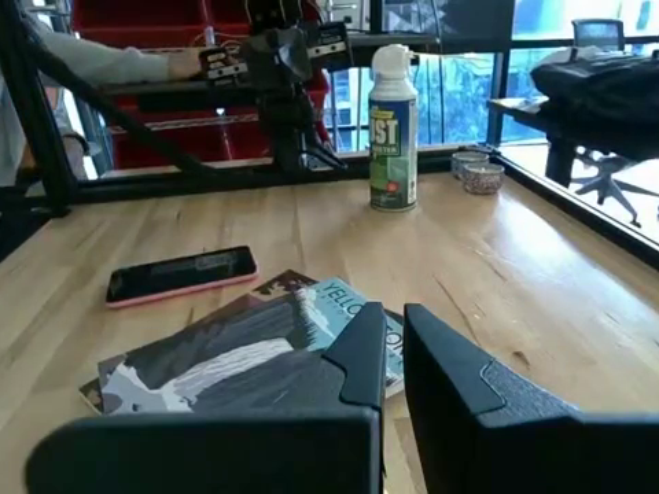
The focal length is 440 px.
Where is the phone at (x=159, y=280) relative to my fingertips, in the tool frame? 22.4 cm to the left, 14.3 cm down, 33.0 cm forward
